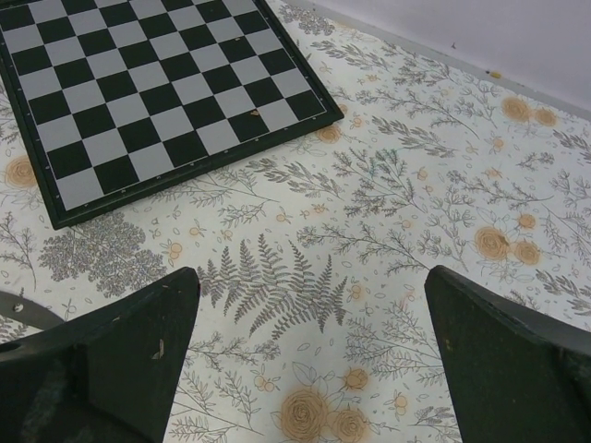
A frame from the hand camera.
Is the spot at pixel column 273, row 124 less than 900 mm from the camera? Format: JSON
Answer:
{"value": true}
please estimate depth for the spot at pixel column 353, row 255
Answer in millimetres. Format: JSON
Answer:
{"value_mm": 408}
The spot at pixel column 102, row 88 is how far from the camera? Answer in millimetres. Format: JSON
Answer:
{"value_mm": 445}
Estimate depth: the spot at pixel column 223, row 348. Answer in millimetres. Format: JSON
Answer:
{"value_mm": 363}
